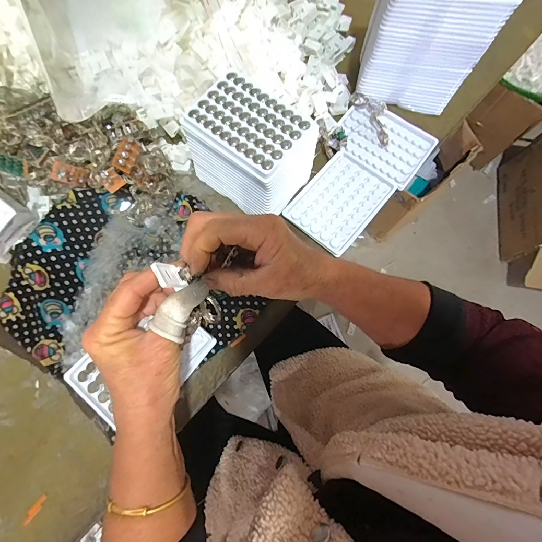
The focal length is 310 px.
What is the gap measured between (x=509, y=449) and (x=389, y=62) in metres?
0.431

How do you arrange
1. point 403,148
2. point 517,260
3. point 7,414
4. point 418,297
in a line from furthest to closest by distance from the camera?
point 517,260 > point 403,148 > point 7,414 > point 418,297

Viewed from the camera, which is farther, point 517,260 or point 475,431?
point 517,260

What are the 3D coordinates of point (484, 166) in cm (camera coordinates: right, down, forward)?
(82.3, -40.1, 121.1)

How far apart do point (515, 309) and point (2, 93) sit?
1379mm

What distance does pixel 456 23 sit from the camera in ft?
1.156

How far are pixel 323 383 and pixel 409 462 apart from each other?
0.944 feet

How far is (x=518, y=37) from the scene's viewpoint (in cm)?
51.6

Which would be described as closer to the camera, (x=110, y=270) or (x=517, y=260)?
(x=110, y=270)

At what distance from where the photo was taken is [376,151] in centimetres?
44.1

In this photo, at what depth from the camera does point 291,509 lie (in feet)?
0.850

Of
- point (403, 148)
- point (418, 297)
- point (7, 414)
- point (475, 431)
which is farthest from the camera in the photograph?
point (403, 148)

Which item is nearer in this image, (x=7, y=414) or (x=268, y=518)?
(x=268, y=518)

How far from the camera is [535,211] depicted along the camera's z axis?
0.954m

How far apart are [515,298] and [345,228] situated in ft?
3.294

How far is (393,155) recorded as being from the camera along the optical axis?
0.437 metres

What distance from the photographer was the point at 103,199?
39.2 cm

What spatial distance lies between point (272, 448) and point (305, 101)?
1.582ft

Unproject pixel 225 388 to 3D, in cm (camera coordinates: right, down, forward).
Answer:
(-13.5, 34.7, 92.7)

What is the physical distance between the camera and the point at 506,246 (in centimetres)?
111.0

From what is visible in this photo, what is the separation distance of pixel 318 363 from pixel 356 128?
0.365 meters

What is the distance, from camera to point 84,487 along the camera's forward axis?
0.338m

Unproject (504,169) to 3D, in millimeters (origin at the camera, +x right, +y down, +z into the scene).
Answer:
(869, -376, 1170)
